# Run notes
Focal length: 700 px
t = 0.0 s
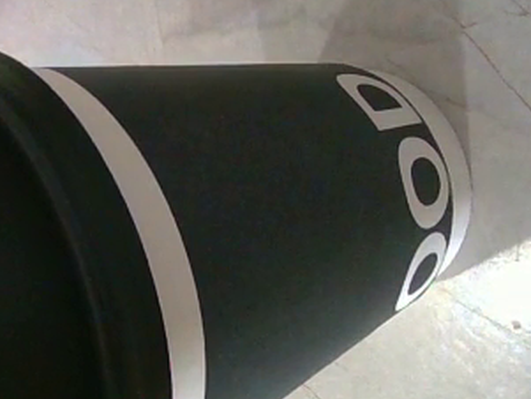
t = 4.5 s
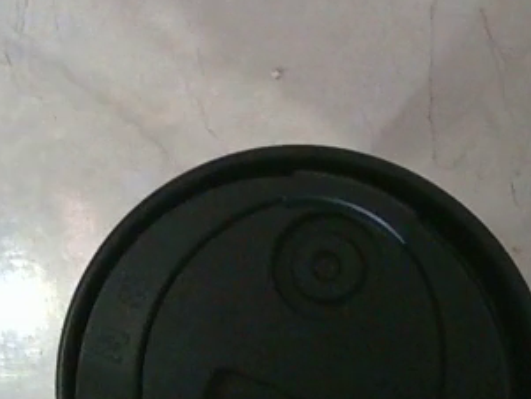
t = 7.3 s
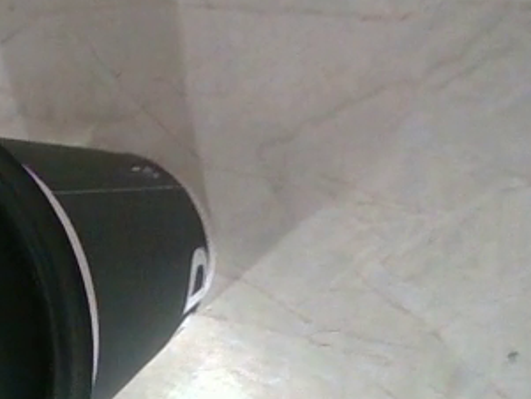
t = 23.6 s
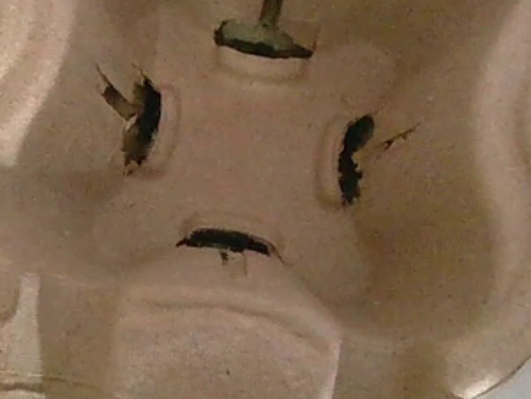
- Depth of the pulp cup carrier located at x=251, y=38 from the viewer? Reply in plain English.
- In camera coordinates, the pulp cup carrier located at x=251, y=38 has a depth of 155 millimeters.
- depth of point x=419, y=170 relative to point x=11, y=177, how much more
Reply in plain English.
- Taking point x=11, y=177 as the reference, point x=419, y=170 is farther away by 23 millimeters.
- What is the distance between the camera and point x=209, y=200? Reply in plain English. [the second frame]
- Point x=209, y=200 lies at roughly 130 millimeters from the camera.
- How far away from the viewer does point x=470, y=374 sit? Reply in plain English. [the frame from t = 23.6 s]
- The camera is separated from point x=470, y=374 by 106 millimeters.
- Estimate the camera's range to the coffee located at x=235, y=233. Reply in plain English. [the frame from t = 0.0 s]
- The estimated depth of the coffee located at x=235, y=233 from the camera is 102 millimeters.
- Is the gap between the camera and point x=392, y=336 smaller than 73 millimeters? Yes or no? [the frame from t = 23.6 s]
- No
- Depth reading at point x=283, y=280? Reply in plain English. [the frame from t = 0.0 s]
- Looking through the camera, point x=283, y=280 is about 109 millimeters away.
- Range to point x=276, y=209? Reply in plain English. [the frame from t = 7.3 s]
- Point x=276, y=209 is at a depth of 220 millimeters.
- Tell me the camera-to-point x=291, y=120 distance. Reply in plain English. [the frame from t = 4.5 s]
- The camera is separated from point x=291, y=120 by 250 millimeters.
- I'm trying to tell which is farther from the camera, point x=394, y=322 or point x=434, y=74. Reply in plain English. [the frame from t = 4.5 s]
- Of point x=394, y=322 and point x=434, y=74, the one sitting further away is point x=434, y=74.
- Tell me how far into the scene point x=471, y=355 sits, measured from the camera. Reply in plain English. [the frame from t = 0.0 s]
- The camera is separated from point x=471, y=355 by 180 millimeters.
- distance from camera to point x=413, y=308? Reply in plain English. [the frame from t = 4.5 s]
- The z-distance from the camera to point x=413, y=308 is 122 millimeters.
